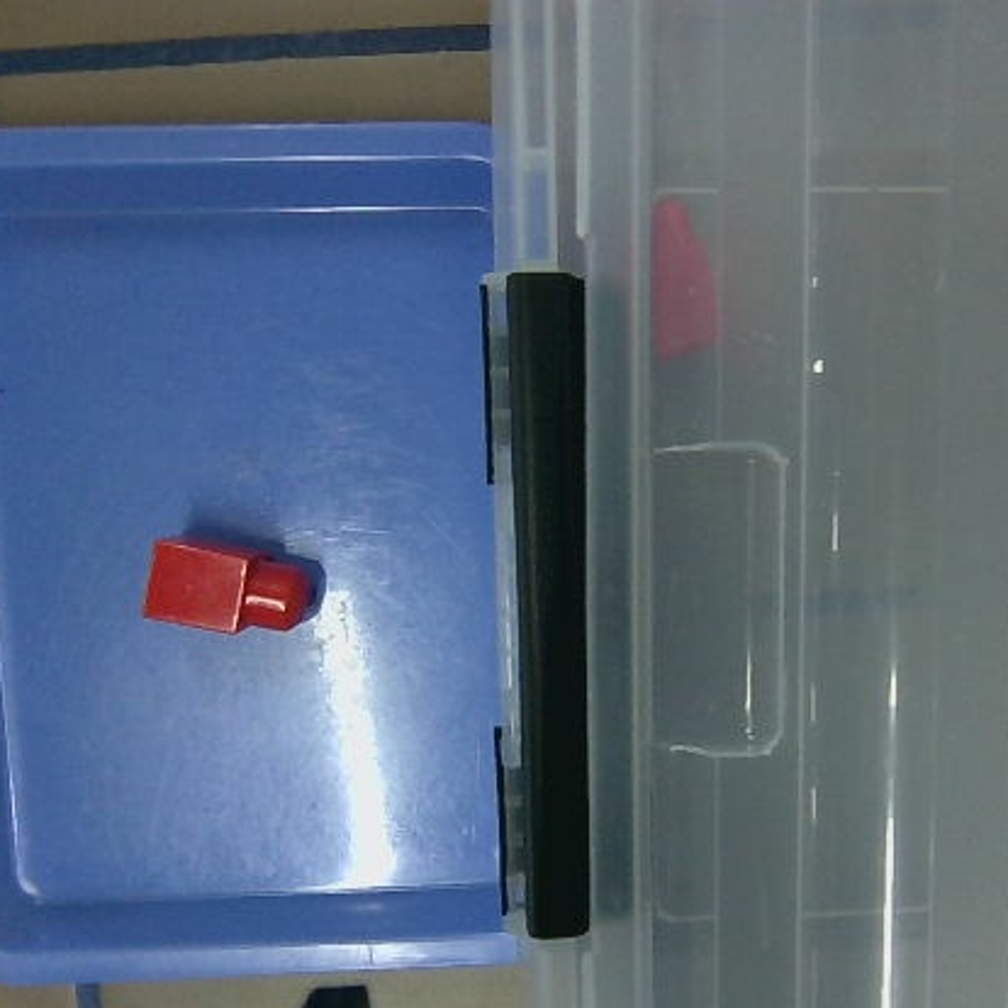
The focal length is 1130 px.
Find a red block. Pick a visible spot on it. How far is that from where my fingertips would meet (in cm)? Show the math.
Where the fingertips would meet: pixel (724, 993), depth ≈ 16.0 cm
Red block: pixel (205, 585), depth ≈ 43.5 cm
Ahead = object depth − fingertip depth = 43.5 − 16.0 = 27.5 cm
Right of the fingertips ≈ -18.0 cm
Down from the fingertips ≈ -5.8 cm
Total distance = √(ahead² + right² + down²) = √(27.5² + (-18.0)² + (-5.8)²) = 33.4 cm
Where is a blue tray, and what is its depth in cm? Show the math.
Pixel: (147, 334)
Opposite edges: (174, 130), (197, 974)
Apparent span = √((197 − 174)² + (974 − 130)²) = 844 px
True span ≈ 33.2 cm
Distance = focal length × true span / apparent span = 1130 × 33.2 / 844 = 44.5 cm
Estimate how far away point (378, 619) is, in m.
0.470
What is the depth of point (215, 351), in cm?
45.6
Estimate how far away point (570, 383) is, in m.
0.298
